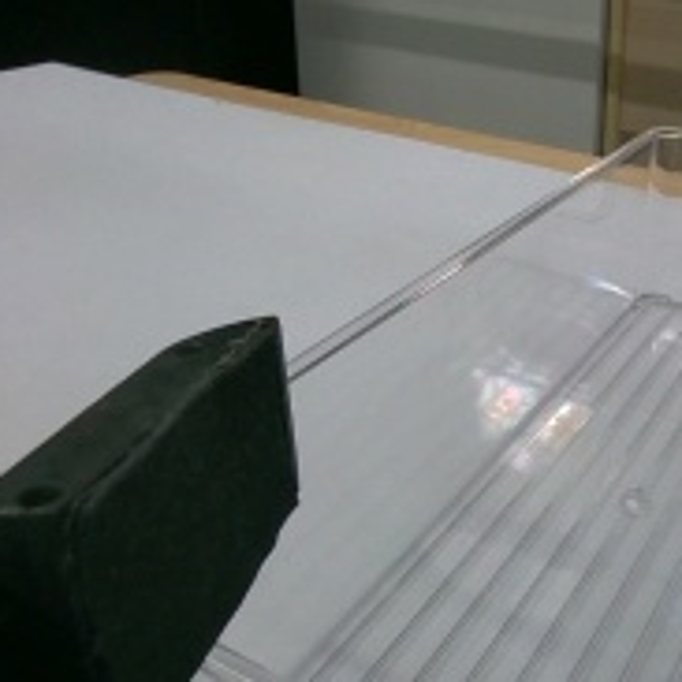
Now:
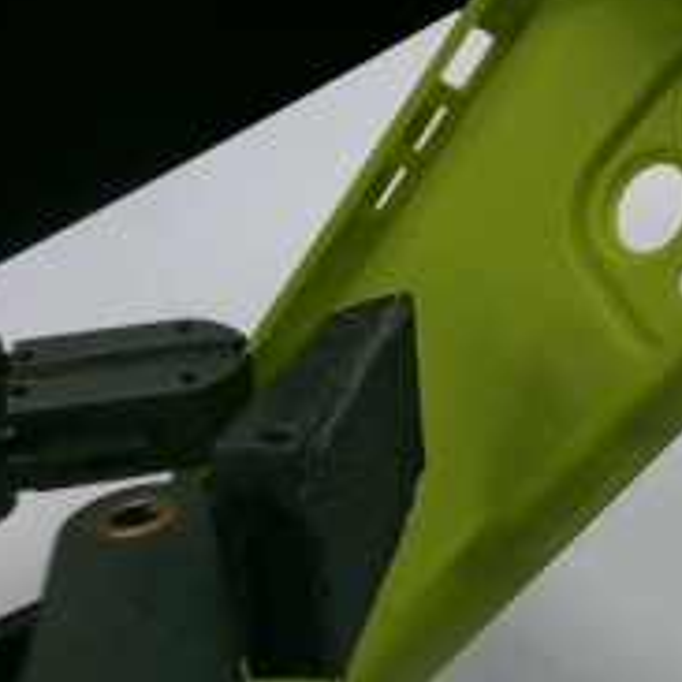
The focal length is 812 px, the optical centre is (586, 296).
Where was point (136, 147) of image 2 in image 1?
out of view
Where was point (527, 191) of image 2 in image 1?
out of view
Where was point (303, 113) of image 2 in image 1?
out of view
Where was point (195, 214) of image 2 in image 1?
out of view
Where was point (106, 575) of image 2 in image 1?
on the gripper
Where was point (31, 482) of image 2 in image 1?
out of view
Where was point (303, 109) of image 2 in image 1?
out of view
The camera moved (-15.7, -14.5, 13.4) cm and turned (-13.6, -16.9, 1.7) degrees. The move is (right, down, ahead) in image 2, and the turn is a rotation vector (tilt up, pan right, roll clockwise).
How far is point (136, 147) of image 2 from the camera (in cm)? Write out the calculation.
Same point in image 1: out of view, so can't triangulate
Estimated depth ≈ 105.1 cm
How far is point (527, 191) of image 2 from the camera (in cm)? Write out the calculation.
Same point in image 1: out of view, so can't triangulate
Estimated depth ≈ 12.9 cm
